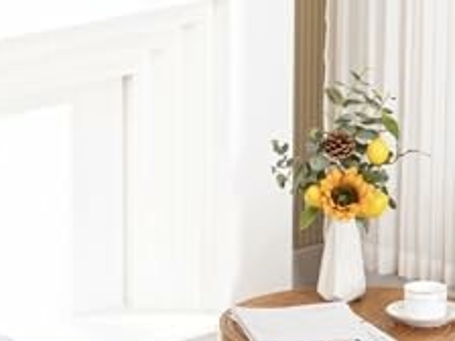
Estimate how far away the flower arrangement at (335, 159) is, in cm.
622.2
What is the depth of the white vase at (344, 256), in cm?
627.7
